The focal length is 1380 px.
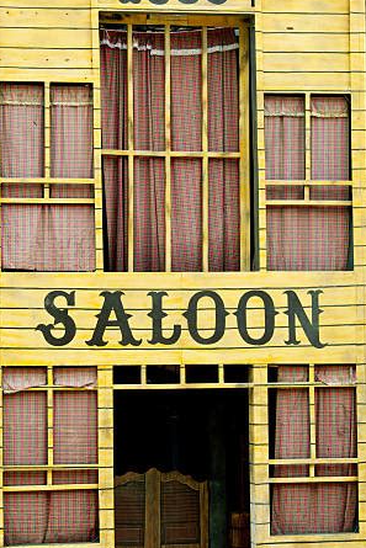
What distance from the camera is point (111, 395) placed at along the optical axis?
51.9 ft

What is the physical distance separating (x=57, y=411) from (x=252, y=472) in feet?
7.88

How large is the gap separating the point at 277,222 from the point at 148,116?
1.99 m

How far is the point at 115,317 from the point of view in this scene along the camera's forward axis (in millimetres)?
15878

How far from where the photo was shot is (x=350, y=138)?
1660 centimetres

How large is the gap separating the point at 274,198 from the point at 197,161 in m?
1.01

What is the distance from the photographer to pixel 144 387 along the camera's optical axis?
1576 cm

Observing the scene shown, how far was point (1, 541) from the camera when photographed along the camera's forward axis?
15.4 m

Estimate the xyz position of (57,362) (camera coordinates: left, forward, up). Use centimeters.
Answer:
(143, 1568, -101)

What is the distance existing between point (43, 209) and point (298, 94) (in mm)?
3355

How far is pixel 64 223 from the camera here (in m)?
15.9

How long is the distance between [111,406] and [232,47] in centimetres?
458

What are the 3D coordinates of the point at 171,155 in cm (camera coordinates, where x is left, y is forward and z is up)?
(13, 1629, 140)

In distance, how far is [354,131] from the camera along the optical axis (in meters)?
16.6

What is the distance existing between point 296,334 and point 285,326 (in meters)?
0.16

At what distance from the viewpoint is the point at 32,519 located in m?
15.6

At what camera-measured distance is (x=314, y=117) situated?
16.6 metres

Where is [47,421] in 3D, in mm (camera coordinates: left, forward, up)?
(1543, 15635, -1683)
